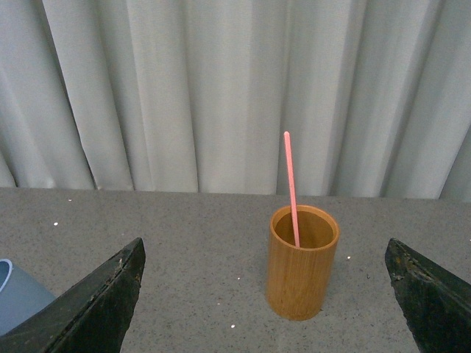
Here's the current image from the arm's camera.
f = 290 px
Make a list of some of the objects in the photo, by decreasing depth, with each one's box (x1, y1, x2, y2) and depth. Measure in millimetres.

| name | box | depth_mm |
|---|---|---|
| gray curtain | [0, 0, 471, 201] | 548 |
| pink straw | [284, 131, 300, 247] | 362 |
| orange cup | [266, 205, 340, 321] | 335 |

